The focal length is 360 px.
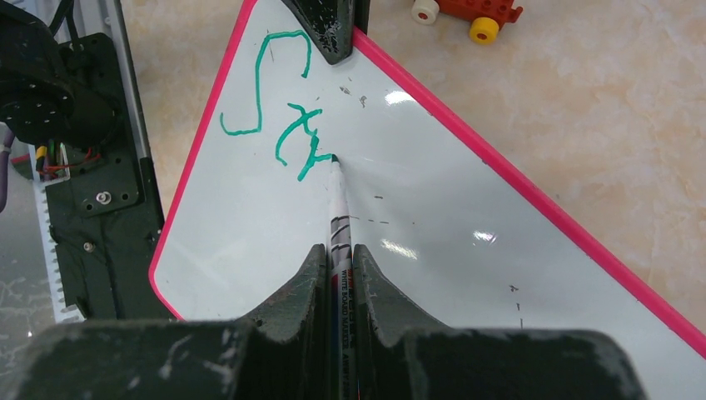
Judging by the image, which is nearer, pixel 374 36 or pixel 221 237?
pixel 221 237

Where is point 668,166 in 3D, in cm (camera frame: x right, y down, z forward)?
(31.3, -3.6, 35.3)

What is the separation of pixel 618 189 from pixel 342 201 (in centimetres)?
33.4

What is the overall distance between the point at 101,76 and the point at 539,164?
0.48 metres

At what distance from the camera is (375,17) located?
0.39 meters

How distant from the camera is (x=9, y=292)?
1.229 ft

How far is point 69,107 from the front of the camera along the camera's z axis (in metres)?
0.30

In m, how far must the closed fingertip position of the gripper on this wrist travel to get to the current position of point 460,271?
0.06

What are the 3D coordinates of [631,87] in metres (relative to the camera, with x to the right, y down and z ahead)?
(0.284, -0.117, 0.363)

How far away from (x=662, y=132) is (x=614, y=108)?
51mm

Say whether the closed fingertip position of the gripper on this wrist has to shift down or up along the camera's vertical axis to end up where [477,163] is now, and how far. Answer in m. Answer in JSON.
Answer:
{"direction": "up", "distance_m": 0.036}

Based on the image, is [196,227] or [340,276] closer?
[340,276]

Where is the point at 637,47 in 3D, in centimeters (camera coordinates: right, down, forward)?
(29.3, -16.0, 36.7)

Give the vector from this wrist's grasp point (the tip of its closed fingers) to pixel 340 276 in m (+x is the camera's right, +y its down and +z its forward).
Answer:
(0.000, 0.004, -0.031)

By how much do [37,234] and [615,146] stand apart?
0.61m

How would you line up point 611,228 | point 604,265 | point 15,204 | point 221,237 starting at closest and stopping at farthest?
1. point 604,265
2. point 221,237
3. point 611,228
4. point 15,204

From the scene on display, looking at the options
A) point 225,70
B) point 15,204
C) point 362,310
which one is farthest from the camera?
point 15,204

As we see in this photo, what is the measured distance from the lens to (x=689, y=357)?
5.44 inches

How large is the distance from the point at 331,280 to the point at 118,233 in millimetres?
367

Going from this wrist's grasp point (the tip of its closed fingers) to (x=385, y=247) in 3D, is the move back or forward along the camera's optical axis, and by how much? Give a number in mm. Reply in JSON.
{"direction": "forward", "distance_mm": 36}

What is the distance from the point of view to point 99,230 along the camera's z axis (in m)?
0.38

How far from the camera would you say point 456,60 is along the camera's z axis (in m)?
0.38

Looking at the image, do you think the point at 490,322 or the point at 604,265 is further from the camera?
the point at 490,322

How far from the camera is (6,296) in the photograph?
0.37 m

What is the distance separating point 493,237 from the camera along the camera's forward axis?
155 millimetres

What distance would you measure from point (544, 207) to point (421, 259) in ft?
0.20

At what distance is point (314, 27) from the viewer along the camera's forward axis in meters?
0.15
